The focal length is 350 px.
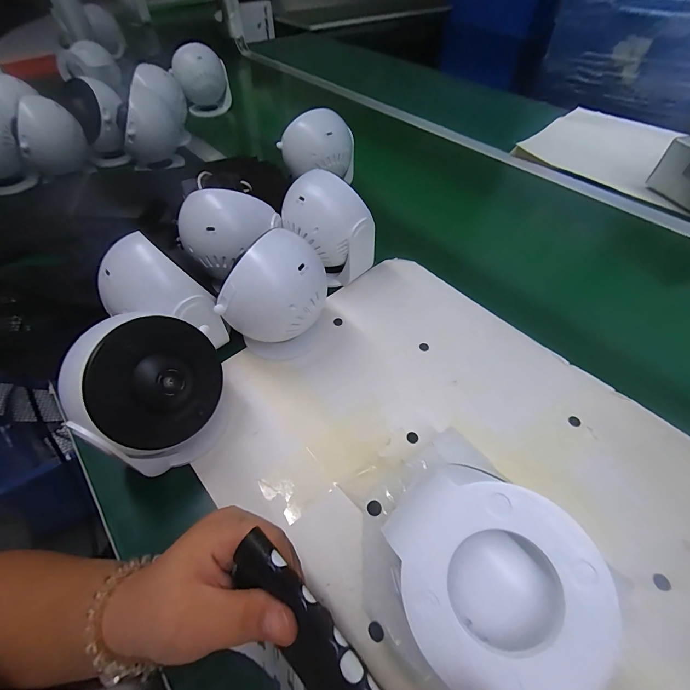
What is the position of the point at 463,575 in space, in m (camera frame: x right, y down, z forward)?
(0.058, 0.113, 0.171)

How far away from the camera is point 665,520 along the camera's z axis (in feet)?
0.91

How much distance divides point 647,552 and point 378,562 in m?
0.21

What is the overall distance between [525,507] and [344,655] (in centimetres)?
9.8

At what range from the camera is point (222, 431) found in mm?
325

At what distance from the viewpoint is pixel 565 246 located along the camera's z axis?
3.157 ft

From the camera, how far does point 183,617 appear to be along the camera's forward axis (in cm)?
16.8

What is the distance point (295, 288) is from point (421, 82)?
957 millimetres

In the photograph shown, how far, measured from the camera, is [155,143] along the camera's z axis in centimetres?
59.0

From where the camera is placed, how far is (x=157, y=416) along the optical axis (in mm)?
256

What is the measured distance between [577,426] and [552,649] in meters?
0.23

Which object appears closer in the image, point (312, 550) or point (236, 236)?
point (312, 550)

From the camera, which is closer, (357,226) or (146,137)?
(357,226)

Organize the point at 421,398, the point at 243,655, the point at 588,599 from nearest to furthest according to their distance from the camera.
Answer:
the point at 588,599, the point at 243,655, the point at 421,398

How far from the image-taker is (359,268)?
0.43 metres

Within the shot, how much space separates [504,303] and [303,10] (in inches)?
64.89

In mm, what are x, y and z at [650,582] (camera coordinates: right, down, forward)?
(220, 171, 251)

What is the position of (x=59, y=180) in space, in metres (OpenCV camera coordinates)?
(-0.481, -0.277, 0.588)

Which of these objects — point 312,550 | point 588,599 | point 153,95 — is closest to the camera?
point 588,599

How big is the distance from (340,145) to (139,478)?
0.49m

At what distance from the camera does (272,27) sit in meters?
1.50

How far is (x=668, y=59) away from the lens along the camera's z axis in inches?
29.88
